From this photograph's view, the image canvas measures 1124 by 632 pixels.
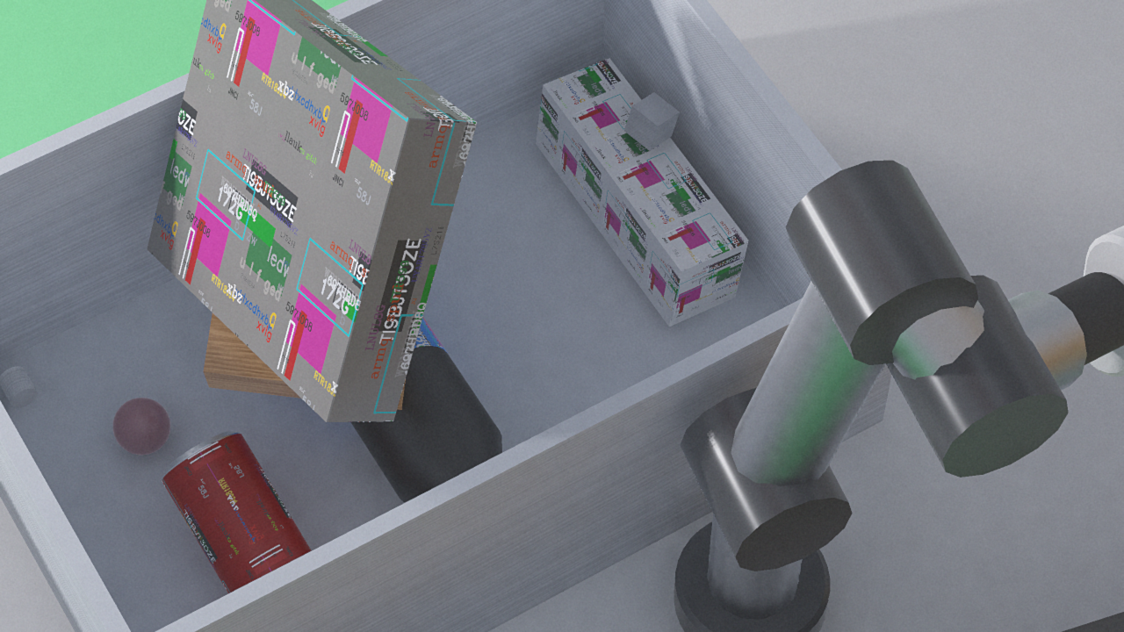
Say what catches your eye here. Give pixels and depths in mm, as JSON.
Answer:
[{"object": "ball", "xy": [141, 426], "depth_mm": 2041}, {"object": "box", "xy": [640, 195], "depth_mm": 2105}]

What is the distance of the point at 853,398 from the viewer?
1.739 metres

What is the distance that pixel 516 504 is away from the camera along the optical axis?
73.41 inches

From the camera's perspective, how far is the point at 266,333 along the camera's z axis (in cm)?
188.1

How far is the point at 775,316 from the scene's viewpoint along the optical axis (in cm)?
188.2

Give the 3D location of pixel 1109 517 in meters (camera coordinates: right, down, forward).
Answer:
(0.405, 0.149, 2.047)

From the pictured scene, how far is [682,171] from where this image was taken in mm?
2122

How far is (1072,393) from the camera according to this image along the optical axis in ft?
6.904

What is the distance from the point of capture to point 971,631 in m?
1.998

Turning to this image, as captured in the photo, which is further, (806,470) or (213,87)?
(213,87)

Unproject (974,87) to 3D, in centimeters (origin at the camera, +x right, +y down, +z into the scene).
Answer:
(33.6, -18.7, 226.1)

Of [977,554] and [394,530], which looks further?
[977,554]

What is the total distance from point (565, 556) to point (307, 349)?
0.262 meters

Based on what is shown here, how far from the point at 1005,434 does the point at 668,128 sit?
1.750ft

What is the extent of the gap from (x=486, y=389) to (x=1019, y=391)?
0.564 meters

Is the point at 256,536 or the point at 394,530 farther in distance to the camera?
the point at 256,536

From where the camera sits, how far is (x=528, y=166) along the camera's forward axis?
87.21 inches

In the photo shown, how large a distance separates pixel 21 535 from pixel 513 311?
1.342ft
